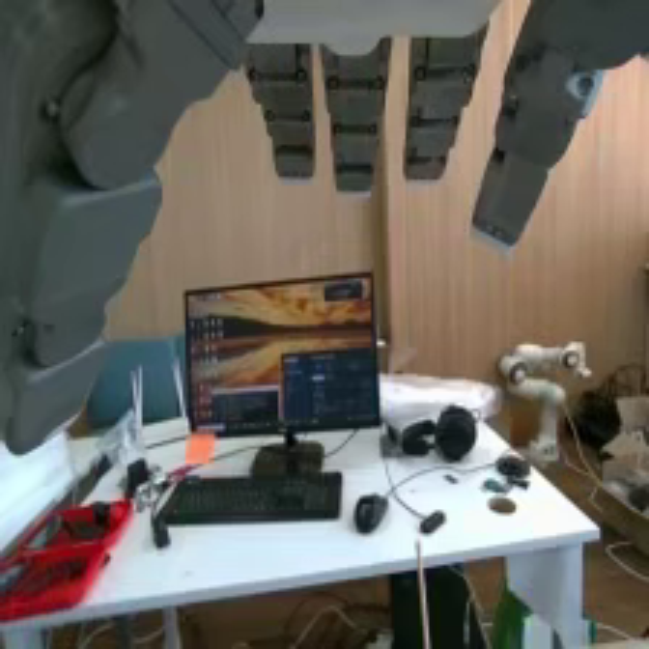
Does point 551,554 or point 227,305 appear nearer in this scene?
point 551,554

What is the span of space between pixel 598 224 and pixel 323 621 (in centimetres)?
259.5

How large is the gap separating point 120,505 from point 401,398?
74.3cm

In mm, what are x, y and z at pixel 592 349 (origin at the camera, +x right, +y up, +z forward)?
(1851, -137, 2762)

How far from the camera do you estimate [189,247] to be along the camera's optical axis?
8.474 feet

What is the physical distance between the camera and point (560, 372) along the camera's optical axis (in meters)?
2.780

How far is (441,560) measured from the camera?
75.7 cm

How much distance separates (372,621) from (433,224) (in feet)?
5.831

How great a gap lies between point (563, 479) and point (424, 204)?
1.547 meters

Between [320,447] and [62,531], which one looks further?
[320,447]

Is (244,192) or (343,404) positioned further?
(244,192)

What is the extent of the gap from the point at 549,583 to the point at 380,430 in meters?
0.554

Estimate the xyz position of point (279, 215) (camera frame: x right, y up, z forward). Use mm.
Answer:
(-322, 531, 2607)

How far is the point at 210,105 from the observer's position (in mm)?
2513

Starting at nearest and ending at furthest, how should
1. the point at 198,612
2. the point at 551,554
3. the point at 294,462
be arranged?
1. the point at 551,554
2. the point at 294,462
3. the point at 198,612

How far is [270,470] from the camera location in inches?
41.95

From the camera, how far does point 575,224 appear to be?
2.685m

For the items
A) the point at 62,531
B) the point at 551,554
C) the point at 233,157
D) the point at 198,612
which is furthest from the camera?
the point at 233,157

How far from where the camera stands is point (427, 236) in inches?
101.19

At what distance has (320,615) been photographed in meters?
1.612

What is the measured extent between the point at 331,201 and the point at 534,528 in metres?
2.088

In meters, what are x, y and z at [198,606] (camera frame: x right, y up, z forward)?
(-0.565, -0.929, 1.711)

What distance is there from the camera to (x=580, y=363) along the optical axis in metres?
2.477
